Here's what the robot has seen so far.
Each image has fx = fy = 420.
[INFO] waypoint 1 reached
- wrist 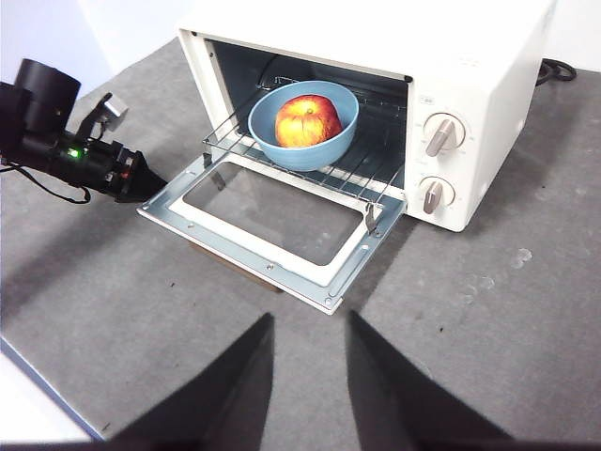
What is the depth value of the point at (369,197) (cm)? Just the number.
49.6
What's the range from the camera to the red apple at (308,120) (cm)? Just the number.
43.5
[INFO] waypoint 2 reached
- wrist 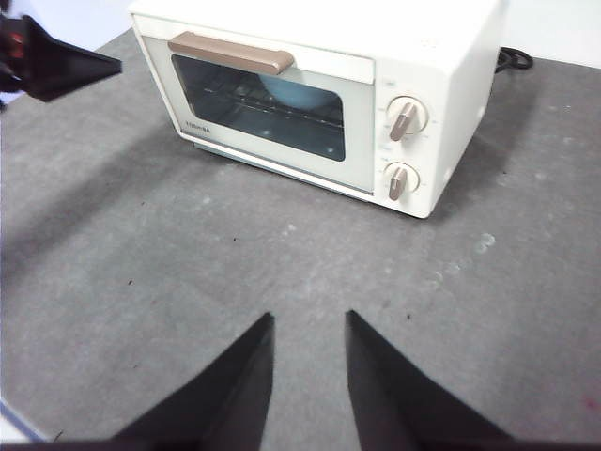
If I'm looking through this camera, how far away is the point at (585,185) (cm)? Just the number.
50.0
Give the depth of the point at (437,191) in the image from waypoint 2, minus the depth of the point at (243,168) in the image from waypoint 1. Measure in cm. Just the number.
-18.0
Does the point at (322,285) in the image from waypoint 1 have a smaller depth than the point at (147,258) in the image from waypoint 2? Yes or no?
Yes
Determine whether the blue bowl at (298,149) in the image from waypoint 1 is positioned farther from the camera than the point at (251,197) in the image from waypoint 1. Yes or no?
No
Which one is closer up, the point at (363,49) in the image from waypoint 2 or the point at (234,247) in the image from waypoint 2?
point at (363,49) in the image from waypoint 2
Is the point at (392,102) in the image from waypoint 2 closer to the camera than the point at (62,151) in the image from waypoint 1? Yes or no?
Yes
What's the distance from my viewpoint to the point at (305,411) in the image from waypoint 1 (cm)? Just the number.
38.1
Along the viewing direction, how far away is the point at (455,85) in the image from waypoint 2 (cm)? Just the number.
35.0
